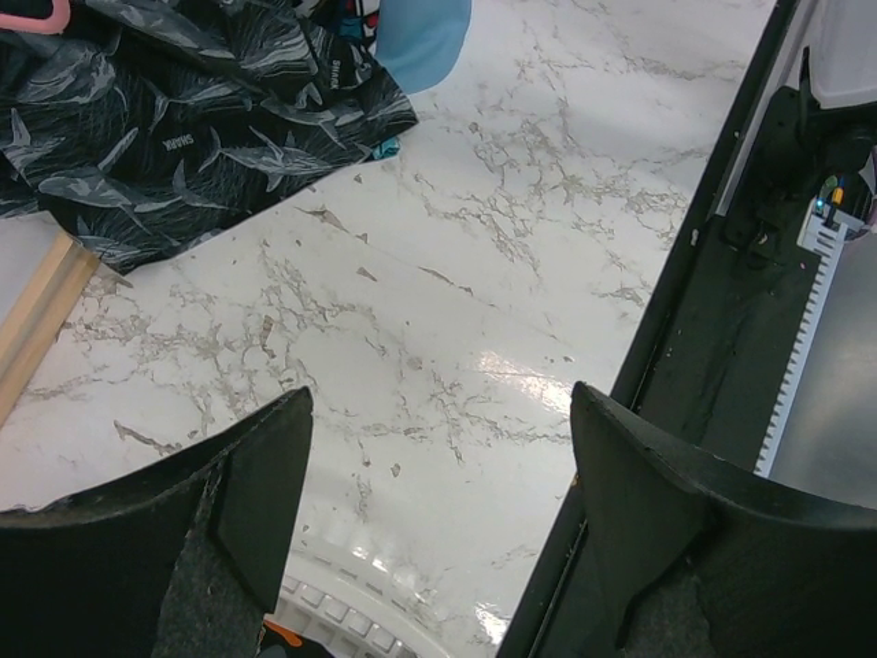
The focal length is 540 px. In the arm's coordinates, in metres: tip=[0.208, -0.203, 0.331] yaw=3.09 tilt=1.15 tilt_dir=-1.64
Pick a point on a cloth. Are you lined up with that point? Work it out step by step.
Cloth: pixel (162, 122)
Going straight down, the gripper lands at: (434, 455)
Offset right in the image ≈ -0.237 m
Offset up in the image ≈ 0.280 m
Image right, in the arm's axes = (cos(yaw), sin(yaw)) = (cos(3.09), sin(3.09)) = (-0.999, 0.052)
Image up, in the arm's axes = (-sin(yaw), cos(yaw)) = (-0.052, -0.999)
Move = offset right × image right + offset up × image up = -0.237 × (-0.999, 0.052) + 0.280 × (-0.052, -0.999) = (0.222, -0.292) m
Target = tip + move = (0.208, -0.203) + (0.222, -0.292) = (0.430, -0.495) m
Distance to move = √(0.222² + (-0.292)²) = 0.367 m
Lined up (within 0.02 m)? 0.367 ≥ 0.02, so no
